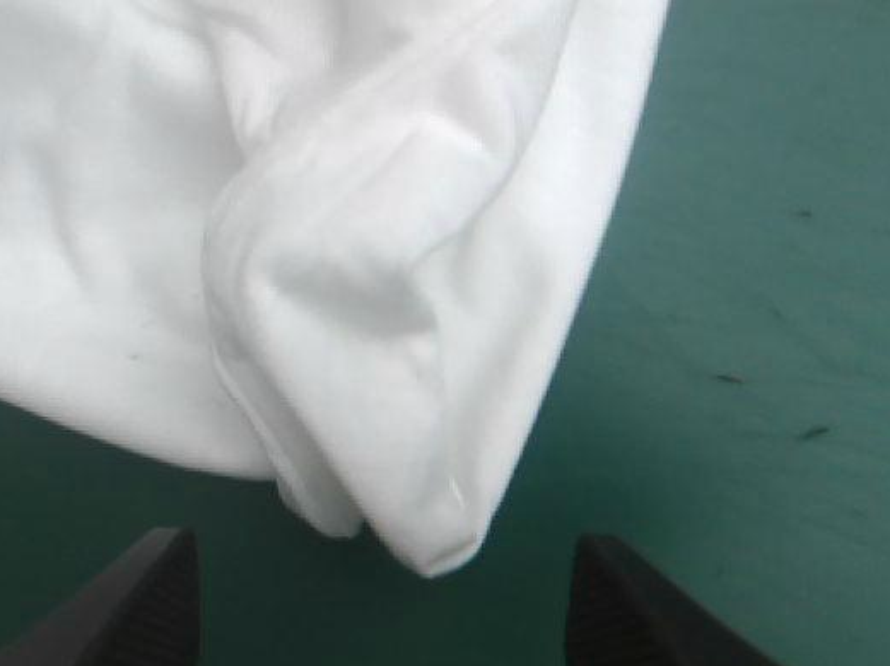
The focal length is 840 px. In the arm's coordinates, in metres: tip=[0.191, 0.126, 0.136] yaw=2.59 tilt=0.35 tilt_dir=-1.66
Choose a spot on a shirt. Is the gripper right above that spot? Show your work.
Shirt: at (412, 427)
Spot straight below the gripper: (409, 539)
Offset right in the image ≈ 0.000 m
Offset up in the image ≈ 0.021 m
Image right, in the arm's axes = (cos(yaw), sin(yaw)) = (cos(2.59), sin(2.59)) = (-0.852, 0.524)
Image up, in the arm's axes = (-sin(yaw), cos(yaw)) = (-0.524, -0.852)
Move = offset right · image right + offset up · image up = 0.000 · (-0.852, 0.524) + 0.021 · (-0.524, -0.852) = (-0.011, -0.018) m
New position = tip + move = (0.191, 0.126) + (-0.011, -0.018) = (0.180, 0.108) m
Distance to move = √((-0.011)² + (-0.018)²) = 0.021 m
Lined up (within 0.02 m)? 0.021 ≥ 0.02, so no
